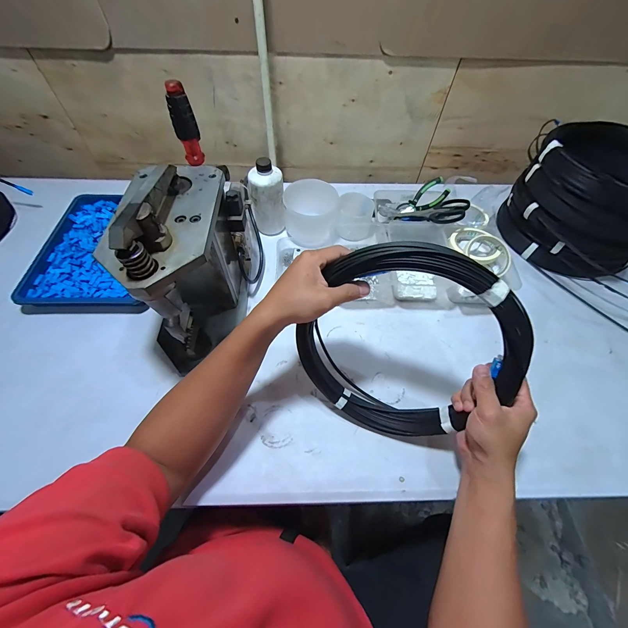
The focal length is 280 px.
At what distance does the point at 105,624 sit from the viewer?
17.1 centimetres

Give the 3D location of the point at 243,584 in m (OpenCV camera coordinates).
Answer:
(-0.065, 0.247, 0.258)

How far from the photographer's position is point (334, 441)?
439 mm

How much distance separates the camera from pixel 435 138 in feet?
2.687

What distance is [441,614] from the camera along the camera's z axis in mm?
304

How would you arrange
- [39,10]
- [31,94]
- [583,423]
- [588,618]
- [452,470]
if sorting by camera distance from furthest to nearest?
[588,618] > [31,94] > [39,10] > [583,423] > [452,470]

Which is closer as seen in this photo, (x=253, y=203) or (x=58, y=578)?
(x=58, y=578)

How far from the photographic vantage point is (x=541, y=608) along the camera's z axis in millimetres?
853

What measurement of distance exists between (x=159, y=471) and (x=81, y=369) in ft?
0.929

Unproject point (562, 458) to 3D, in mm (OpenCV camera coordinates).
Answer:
(376, 219, 428)

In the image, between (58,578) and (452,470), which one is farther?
(452,470)

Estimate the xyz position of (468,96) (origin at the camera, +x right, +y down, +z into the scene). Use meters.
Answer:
(0.398, -0.561, 0.729)

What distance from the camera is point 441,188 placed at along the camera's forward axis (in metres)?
0.650

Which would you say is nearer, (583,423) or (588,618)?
(583,423)

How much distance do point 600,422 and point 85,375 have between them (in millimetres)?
856

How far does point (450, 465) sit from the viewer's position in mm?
416

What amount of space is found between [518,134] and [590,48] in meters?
0.194

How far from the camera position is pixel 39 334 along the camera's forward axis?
1.707 ft

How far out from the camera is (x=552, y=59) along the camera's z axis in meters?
0.657

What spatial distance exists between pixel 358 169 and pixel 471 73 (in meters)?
0.343

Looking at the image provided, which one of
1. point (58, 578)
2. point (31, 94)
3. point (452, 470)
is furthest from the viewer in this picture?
point (31, 94)

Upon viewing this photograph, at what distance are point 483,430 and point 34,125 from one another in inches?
47.33

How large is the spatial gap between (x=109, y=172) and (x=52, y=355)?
0.609 m
